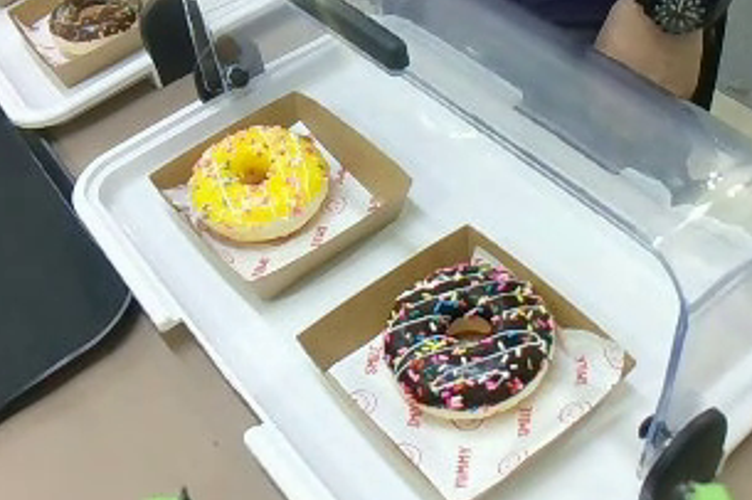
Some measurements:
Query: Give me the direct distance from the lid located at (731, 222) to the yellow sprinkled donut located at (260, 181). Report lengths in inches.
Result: 13.1 in
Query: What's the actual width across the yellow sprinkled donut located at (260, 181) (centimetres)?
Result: 9.1 cm
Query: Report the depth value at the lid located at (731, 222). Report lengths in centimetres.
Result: 33.4 cm
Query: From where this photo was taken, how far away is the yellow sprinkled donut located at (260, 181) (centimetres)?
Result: 58.3 cm
